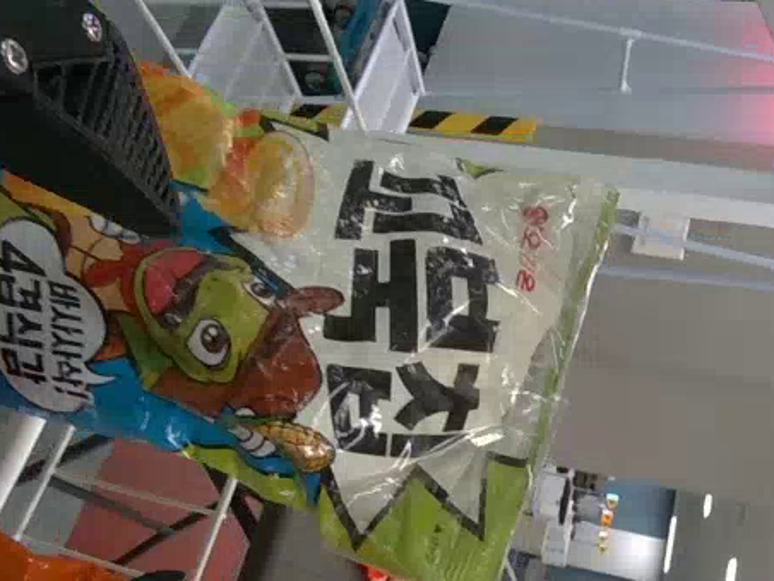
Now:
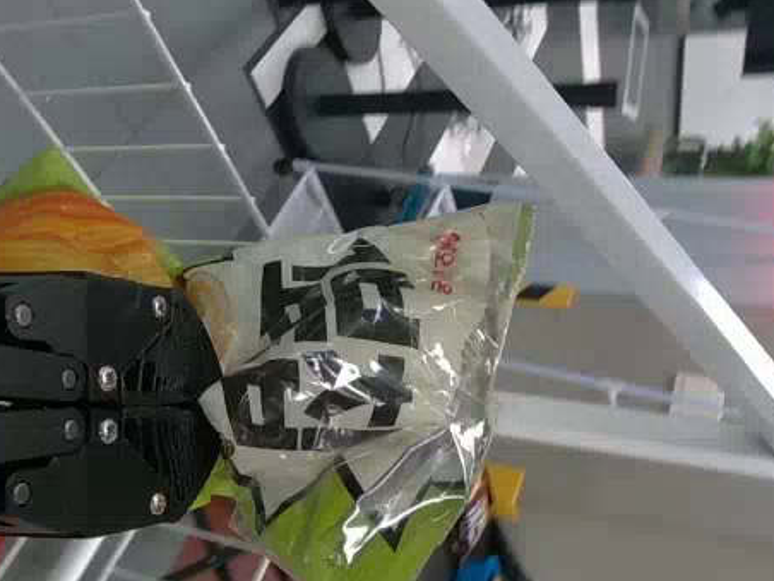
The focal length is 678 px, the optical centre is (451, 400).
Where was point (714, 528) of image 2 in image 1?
[671, 366]
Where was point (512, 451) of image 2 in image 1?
hidden
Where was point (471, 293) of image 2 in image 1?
moved
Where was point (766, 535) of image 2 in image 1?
[719, 371]
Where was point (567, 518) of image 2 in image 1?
hidden
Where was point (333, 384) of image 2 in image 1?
moved
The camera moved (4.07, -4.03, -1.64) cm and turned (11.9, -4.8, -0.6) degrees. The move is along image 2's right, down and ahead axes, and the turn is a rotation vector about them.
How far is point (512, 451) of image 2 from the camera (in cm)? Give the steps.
Same point in image 1: hidden, so can't triangulate
Depth by eye ≈ 161.7 cm
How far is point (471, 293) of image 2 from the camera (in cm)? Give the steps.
Same point in image 1: it moved, so can't triangulate
Depth by eye ≈ 20.6 cm
